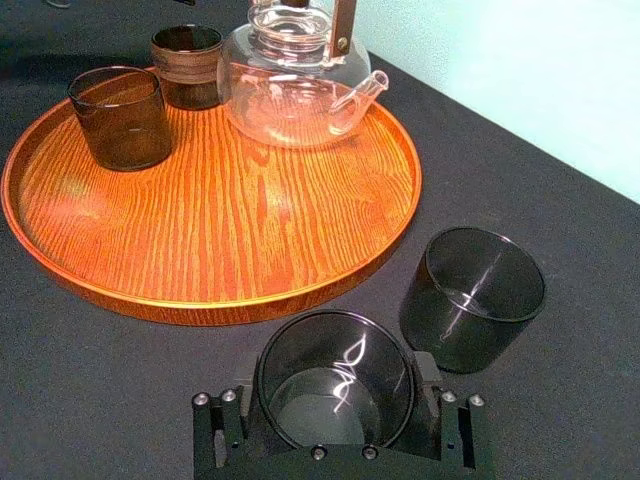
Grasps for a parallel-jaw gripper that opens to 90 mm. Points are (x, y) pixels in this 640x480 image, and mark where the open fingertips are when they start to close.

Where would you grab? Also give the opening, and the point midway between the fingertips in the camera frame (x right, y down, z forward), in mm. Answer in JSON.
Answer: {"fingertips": [[66, 130], [179, 112]], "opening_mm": 87, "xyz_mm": [-161, -102, 320]}

